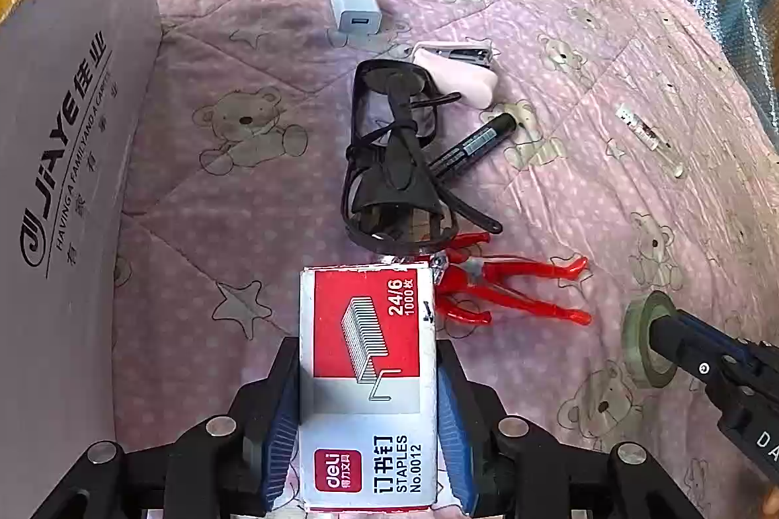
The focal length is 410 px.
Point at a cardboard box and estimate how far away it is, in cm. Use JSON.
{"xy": [368, 322], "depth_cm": 10.8}
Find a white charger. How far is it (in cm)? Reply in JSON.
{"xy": [353, 3], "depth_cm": 25.4}
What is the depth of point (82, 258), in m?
0.13
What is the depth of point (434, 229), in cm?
16.1
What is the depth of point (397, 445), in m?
0.10
